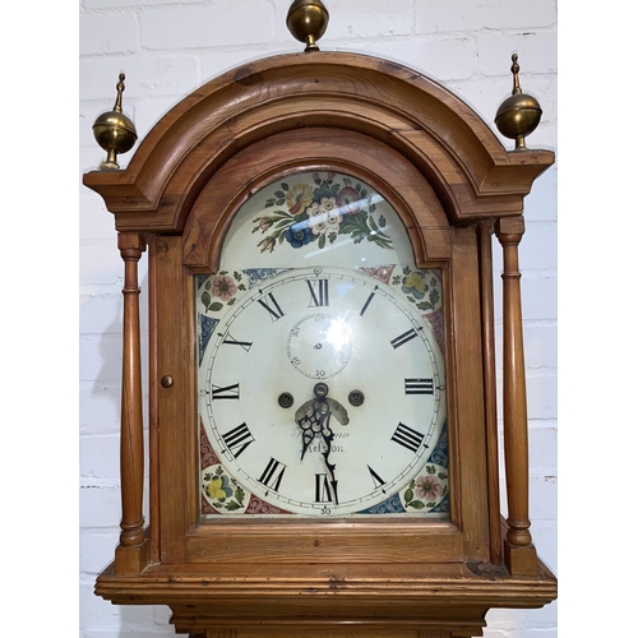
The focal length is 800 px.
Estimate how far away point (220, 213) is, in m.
0.990
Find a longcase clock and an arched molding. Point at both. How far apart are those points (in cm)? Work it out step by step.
Longcase clock: pixel (324, 357), depth ≈ 99.9 cm
Arched molding: pixel (333, 106), depth ≈ 96.2 cm
Gap in the image plane ≈ 30.4 cm
Depth gap = 99.9 - 96.2 = 3.7 cm
Distance = √(gap in the image plane² + depth gap²) = √(30.4² + 3.7²) = 30.6 cm
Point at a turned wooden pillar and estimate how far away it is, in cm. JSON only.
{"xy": [514, 406], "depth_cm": 94.3}
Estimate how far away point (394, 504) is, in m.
0.981
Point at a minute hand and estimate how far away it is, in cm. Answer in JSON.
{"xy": [327, 438], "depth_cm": 99.4}
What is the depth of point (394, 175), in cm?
98.8
